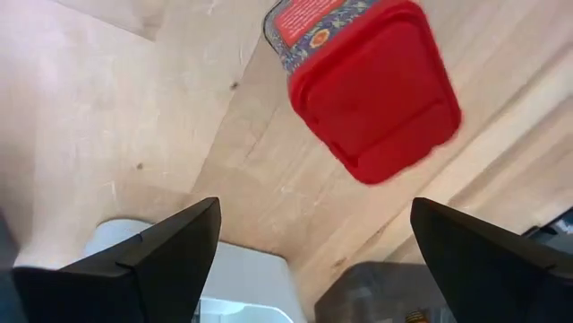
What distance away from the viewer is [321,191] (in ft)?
0.777

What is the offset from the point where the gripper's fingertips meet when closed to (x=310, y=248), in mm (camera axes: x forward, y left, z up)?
(180, -11, -65)

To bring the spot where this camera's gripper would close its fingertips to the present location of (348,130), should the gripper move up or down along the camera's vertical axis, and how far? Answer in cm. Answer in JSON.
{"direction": "up", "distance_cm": 3.1}

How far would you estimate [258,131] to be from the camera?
18.7cm

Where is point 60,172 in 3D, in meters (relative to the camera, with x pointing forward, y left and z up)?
(0.178, 0.142, -0.005)

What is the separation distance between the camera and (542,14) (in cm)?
17.2

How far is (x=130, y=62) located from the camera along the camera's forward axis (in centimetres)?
14.5

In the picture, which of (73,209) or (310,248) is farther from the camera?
(310,248)

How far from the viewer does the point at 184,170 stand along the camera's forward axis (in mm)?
197

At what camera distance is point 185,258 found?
79mm

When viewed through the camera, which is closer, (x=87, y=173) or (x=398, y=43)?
(x=398, y=43)

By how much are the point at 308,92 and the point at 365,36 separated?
0.073 feet

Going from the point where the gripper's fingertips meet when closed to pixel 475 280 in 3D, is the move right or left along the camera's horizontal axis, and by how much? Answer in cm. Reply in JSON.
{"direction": "right", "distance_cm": 3.9}

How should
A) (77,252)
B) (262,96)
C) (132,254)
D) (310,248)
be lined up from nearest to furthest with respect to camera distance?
(132,254), (262,96), (77,252), (310,248)

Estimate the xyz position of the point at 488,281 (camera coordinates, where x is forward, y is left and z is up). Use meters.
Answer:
(0.072, -0.050, -0.029)

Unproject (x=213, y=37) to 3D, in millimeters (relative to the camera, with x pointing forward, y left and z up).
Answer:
(145, 38, 64)

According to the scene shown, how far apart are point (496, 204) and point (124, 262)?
35.4 centimetres

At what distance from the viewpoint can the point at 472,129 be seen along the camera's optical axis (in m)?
0.225

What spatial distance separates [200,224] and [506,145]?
0.876ft

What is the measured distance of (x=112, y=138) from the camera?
0.170 m

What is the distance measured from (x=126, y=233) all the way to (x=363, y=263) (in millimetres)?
243

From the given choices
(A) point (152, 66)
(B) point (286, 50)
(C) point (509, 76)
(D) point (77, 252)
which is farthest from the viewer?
(D) point (77, 252)

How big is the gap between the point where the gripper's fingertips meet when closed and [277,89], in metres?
0.089

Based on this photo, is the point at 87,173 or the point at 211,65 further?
the point at 87,173

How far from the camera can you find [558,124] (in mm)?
240

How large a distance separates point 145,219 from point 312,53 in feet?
0.622

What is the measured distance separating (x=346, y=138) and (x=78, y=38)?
0.435ft
